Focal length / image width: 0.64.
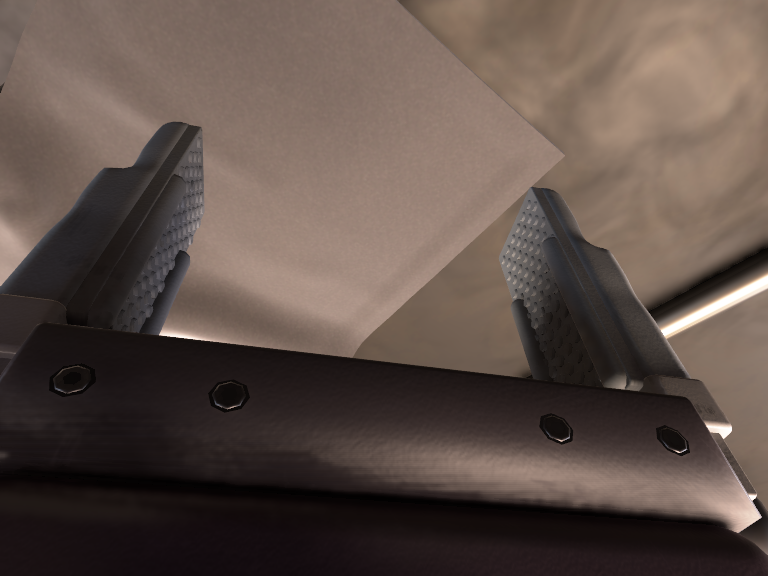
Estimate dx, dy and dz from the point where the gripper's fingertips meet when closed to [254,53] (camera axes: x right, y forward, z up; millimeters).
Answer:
(-54, 76, 80)

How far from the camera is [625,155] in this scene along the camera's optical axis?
0.27m

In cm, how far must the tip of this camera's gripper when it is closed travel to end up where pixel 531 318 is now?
6.0

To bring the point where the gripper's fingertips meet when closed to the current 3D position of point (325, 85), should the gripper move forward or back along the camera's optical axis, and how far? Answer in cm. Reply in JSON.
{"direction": "forward", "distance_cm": 8.6}

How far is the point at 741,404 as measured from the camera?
42.3 cm

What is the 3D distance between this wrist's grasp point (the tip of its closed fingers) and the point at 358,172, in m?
0.12

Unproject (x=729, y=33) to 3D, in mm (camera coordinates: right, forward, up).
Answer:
(161, 232, 119)

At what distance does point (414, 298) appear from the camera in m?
0.33

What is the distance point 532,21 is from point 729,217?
0.18 meters

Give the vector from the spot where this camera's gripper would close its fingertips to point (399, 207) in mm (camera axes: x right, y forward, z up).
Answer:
(14, 131, 19)

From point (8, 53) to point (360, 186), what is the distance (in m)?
1.07

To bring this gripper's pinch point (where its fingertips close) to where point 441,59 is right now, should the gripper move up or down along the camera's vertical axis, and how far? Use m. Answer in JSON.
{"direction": "up", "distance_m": 0.079}

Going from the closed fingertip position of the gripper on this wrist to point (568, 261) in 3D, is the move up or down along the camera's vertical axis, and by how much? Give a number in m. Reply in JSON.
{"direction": "down", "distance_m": 0.021}

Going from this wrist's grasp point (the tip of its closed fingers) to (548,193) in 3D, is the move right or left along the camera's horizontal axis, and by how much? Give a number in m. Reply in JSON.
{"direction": "right", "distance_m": 0.054}

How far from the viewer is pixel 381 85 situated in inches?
9.36

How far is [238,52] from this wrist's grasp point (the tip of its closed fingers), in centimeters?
12.6

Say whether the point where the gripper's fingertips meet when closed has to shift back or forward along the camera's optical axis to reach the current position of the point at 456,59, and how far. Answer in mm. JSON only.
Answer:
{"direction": "forward", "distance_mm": 79}

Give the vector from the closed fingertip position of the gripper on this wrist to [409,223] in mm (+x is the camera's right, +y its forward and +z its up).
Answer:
(20, 138, 10)

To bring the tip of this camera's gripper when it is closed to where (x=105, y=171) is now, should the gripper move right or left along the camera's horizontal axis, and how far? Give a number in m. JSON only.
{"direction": "left", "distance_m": 0.055}

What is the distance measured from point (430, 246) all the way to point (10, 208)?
21.6cm
